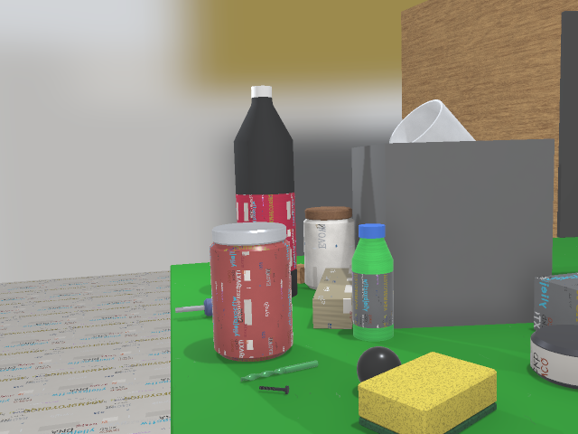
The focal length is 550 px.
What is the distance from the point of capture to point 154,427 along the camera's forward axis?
2.095 metres

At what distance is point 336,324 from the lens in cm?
66.6

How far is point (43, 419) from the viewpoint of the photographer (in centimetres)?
220.3

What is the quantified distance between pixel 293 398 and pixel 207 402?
0.074 m

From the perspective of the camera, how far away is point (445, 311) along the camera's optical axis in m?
0.658

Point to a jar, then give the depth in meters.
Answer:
(327, 241), 0.844 meters

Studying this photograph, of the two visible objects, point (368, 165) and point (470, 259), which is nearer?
point (470, 259)

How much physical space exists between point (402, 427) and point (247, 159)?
0.483 m

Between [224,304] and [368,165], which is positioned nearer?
[224,304]

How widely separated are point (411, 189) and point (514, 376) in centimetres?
23.5

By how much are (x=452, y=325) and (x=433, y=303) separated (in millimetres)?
36

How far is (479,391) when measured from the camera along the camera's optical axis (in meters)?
0.421

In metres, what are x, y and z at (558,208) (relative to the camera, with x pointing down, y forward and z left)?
(-0.013, 0.821, -0.406)

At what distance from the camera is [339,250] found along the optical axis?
0.847 meters

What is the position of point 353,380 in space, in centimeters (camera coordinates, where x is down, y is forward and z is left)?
(15.1, 51.3, -6.0)

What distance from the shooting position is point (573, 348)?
474mm

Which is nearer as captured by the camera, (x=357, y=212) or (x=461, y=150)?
(x=461, y=150)

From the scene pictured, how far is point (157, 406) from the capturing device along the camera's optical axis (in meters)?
2.272
